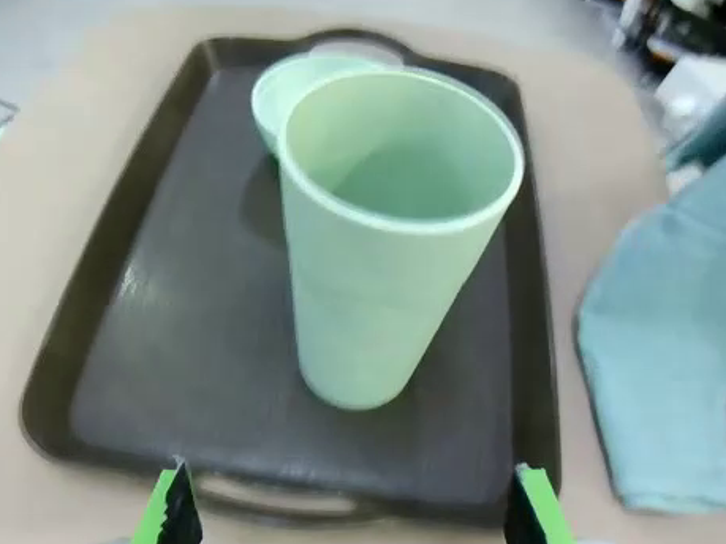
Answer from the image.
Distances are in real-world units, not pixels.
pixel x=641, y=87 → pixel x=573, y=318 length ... 232 cm
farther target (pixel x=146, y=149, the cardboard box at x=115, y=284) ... not in view
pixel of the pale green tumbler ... x=385, y=258
